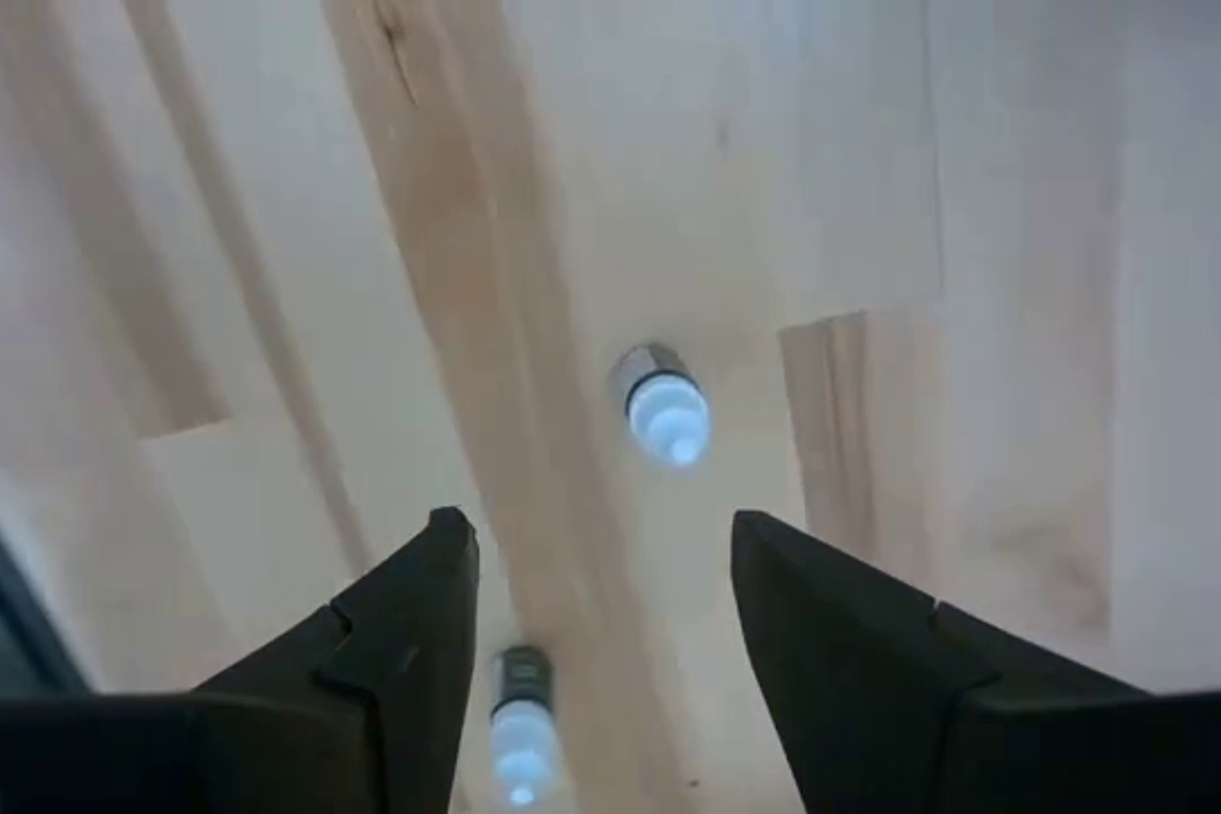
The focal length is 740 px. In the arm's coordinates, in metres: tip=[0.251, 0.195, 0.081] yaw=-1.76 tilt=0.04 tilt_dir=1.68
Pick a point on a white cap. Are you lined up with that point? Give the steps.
White cap: at (665, 410)
Spot straight below the gripper: (592, 352)
Error right in the image ~ 0.015 m
Error up in the image ~ -0.001 m
Image right, in the arm's axes = (cos(yaw), sin(yaw)) = (cos(-1.76), sin(-1.76)) = (-0.188, -0.982)
Image up, in the arm's axes = (-sin(yaw), cos(yaw)) = (0.982, -0.188)
Move = error right * image right + error up * image up = 0.015 * (-0.188, -0.982) + (-0.001) * (0.982, -0.188) = (-0.004, -0.015) m
New position = tip + move = (0.251, 0.195) + (-0.004, -0.015) = (0.247, 0.180) m
Distance to move = sqrt((-0.004)**2 + (-0.015)**2) = 0.016 m
Lined up (within 0.02 m)? 0.016 < 0.02, so yes
